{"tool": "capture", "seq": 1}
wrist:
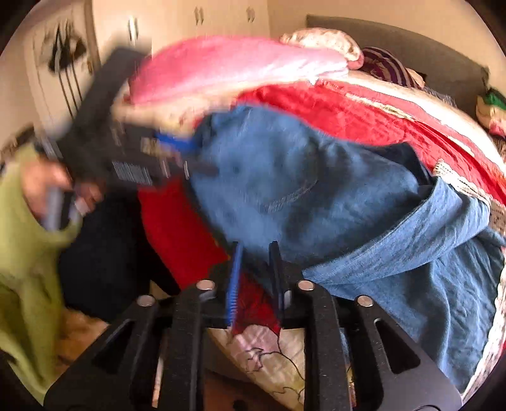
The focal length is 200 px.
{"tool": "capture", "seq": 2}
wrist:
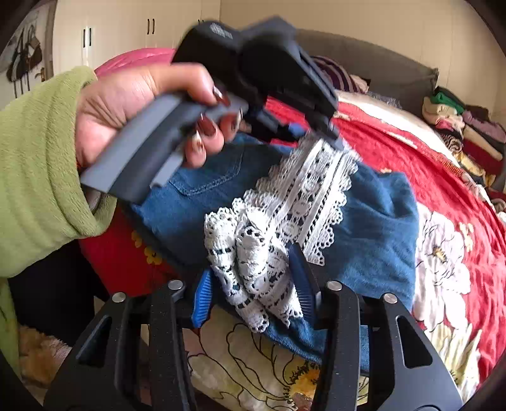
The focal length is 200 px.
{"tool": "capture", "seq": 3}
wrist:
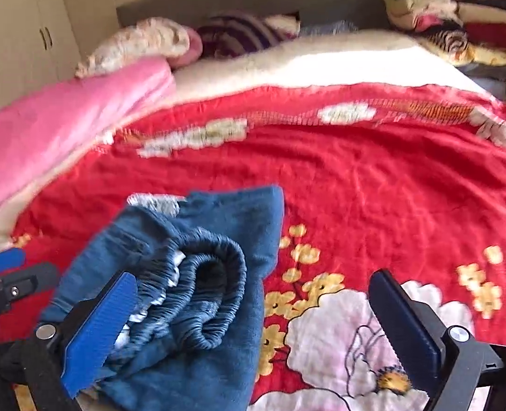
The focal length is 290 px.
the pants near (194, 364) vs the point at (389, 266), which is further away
the point at (389, 266)
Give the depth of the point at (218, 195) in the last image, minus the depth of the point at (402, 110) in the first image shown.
-10.5 centimeters
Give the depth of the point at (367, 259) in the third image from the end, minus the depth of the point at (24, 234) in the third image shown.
-25.7 centimeters
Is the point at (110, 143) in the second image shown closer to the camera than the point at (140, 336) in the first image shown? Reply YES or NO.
NO
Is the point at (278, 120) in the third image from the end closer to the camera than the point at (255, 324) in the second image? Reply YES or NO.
NO
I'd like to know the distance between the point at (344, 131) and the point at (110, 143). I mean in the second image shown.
39.2 centimeters
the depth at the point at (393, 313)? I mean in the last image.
8.8 centimeters
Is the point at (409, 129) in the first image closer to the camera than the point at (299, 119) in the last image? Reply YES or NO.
YES
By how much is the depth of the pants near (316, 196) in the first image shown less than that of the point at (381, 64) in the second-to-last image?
106.4 centimeters
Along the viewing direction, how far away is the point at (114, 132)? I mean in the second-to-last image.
8.3 centimeters
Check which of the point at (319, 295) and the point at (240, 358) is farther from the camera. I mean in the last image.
the point at (319, 295)
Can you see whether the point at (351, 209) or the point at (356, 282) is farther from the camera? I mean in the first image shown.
the point at (351, 209)
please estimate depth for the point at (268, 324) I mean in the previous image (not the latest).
10.2 centimeters
